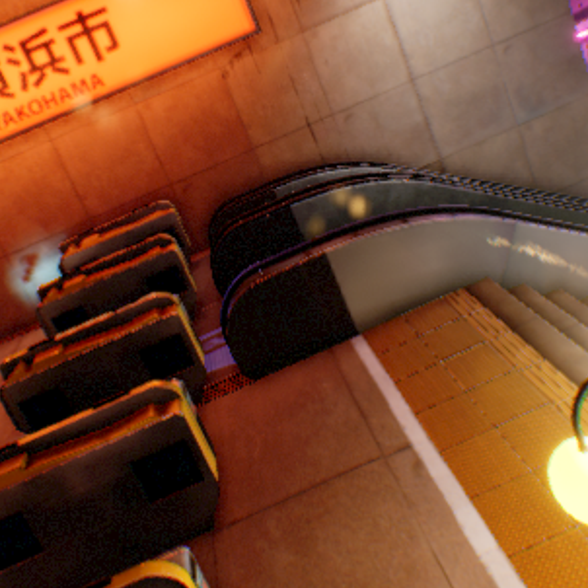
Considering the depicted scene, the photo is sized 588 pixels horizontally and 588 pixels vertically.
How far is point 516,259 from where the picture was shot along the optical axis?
7005mm

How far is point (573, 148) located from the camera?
37.7 feet

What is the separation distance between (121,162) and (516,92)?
6991mm

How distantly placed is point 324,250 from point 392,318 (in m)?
1.08

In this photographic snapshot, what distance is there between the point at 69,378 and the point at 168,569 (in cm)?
349

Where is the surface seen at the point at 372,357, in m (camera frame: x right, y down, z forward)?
(0.76, 0.56, 6.54)

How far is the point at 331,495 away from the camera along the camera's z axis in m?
5.26

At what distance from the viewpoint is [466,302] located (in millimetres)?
6710

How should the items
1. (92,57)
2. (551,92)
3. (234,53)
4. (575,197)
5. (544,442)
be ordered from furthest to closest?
(575,197)
(551,92)
(234,53)
(92,57)
(544,442)

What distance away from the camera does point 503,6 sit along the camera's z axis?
10174 millimetres

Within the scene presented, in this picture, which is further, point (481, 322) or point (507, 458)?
point (481, 322)

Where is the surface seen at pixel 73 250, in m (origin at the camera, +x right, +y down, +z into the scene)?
(-3.54, -0.72, 9.76)

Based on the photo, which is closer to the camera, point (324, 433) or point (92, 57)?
point (324, 433)

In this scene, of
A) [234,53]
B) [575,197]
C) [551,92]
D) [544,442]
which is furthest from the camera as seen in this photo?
[575,197]

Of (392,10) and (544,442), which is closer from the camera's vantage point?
(544,442)

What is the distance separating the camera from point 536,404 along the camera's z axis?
17.3 feet

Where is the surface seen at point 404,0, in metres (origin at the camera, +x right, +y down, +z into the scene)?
(1.85, -4.88, 9.81)

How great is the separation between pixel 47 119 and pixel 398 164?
600cm

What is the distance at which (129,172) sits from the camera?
10.1 m

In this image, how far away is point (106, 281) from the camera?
8.23 meters

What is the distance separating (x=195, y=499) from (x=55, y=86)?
679 cm

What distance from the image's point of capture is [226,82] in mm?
9780

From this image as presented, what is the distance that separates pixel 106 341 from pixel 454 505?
3580 mm
